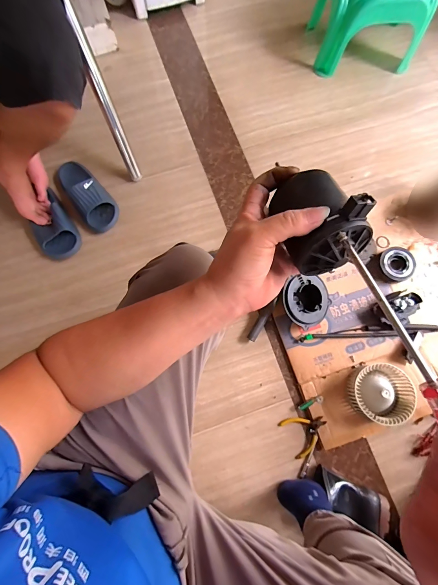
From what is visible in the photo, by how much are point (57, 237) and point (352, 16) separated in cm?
120.0

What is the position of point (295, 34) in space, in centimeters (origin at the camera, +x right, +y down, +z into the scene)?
(32.4, -109.2, 118.3)

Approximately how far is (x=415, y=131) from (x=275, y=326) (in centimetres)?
89.9

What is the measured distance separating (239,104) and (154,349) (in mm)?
1118

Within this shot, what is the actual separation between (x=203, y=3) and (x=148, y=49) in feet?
1.162

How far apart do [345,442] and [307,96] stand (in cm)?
117.4

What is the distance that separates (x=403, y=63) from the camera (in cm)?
103.5

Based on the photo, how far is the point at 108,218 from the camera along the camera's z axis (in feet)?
2.994

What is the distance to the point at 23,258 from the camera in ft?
2.862

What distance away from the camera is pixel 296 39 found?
1.163m

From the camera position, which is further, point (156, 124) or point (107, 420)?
point (156, 124)

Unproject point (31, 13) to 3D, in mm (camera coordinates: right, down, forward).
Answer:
(-349, -518, 518)

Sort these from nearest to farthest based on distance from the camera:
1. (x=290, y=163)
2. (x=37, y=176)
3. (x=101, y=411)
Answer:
(x=101, y=411), (x=37, y=176), (x=290, y=163)

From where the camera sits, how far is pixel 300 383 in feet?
2.525

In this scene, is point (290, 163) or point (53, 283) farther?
point (290, 163)

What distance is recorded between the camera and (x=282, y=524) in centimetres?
70.1

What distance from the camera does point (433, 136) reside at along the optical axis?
39.85 inches

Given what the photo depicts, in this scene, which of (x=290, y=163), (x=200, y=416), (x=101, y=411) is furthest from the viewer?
(x=290, y=163)

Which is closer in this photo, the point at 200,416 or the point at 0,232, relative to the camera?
the point at 200,416

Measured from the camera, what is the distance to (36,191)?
2.815 ft

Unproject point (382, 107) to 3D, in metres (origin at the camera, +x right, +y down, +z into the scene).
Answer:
(0.602, -0.679, 1.026)

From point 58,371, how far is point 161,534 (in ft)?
0.786

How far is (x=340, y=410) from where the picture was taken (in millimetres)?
748
